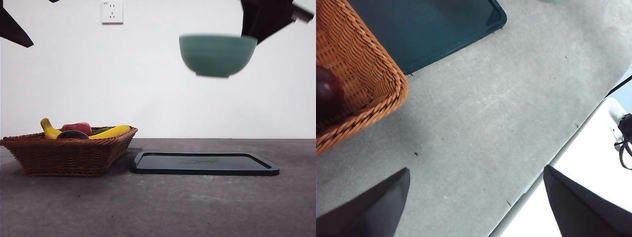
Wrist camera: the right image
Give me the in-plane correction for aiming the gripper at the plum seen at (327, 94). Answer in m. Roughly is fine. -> Left by 0.16 metres / up by 0.01 metres.
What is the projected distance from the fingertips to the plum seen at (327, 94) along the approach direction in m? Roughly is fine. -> 0.13 metres.
